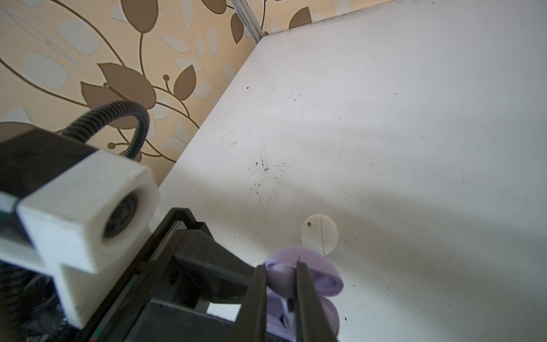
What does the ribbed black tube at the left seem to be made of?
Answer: Plastic
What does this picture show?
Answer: A robot gripper's dark fingers are at a rounded lilac object on a white surface, with a flat white disc nearby and leaf-patterned wallpaper behind.
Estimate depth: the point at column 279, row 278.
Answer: about 9.0 cm
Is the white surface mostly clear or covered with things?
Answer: Mostly clear
